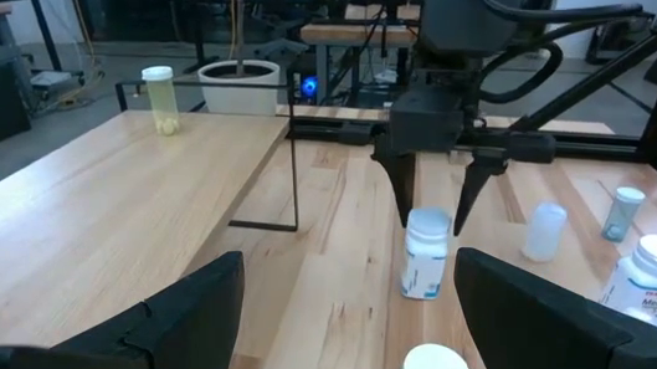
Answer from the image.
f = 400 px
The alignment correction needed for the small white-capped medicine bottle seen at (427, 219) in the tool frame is 4 inches right and 4 inches down.
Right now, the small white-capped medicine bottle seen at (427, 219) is 11 inches from the gripper tips.
